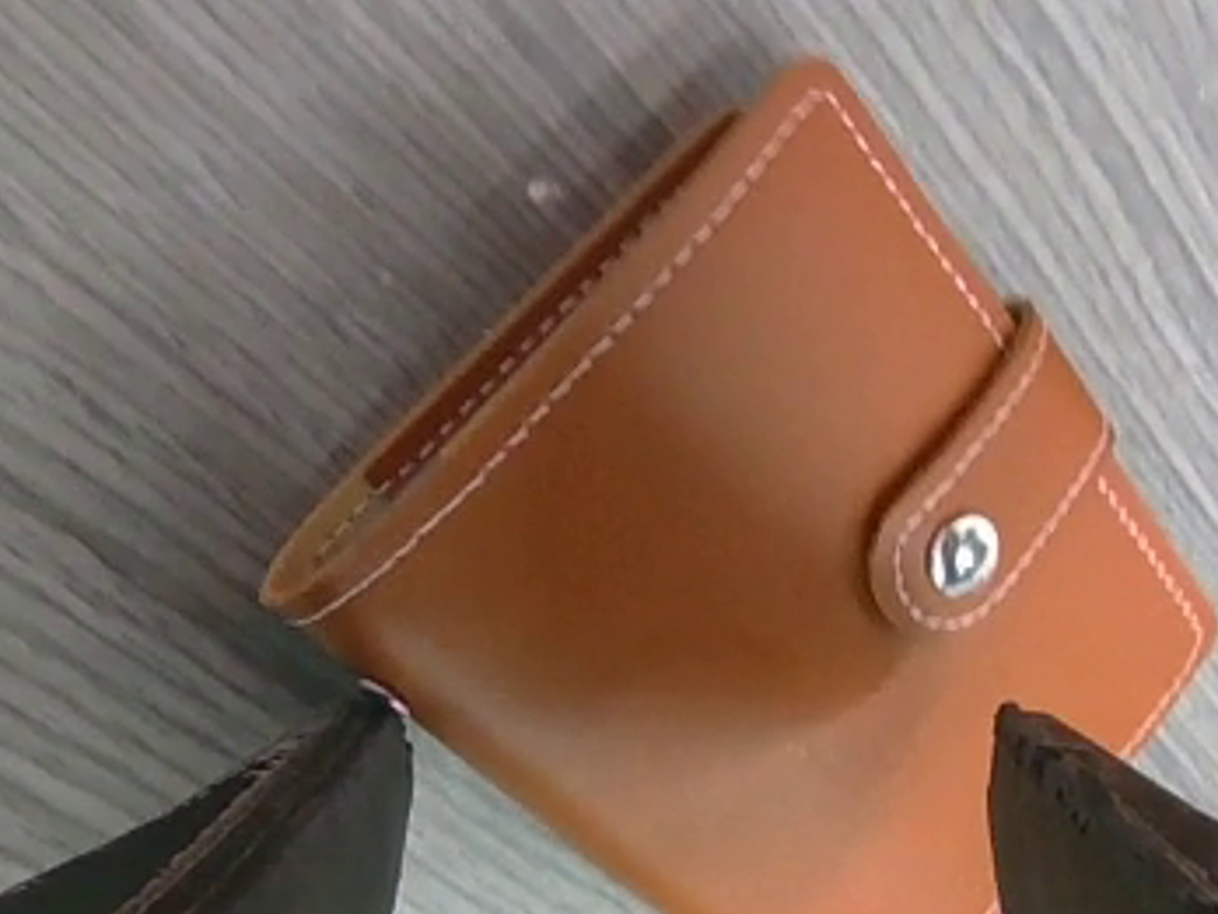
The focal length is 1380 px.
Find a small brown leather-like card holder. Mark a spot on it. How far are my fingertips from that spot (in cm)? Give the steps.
Where the fingertips would meet: at (689, 750), depth ≈ 14.9 cm
Small brown leather-like card holder: at (768, 502), depth ≈ 14.5 cm
Ahead = object depth - fingertip depth = 14.5 - 14.9 = -0.4 cm
Right of the fingertips ≈ 0.8 cm
Down from the fingertips ≈ -2.7 cm
Straight-line distance = √(ahead² + right² + down²) = √((-0.4)² + 0.8² + (-2.7)²) = 2.8 cm
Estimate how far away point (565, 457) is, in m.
0.133
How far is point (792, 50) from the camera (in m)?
0.148
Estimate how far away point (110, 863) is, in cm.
9.8
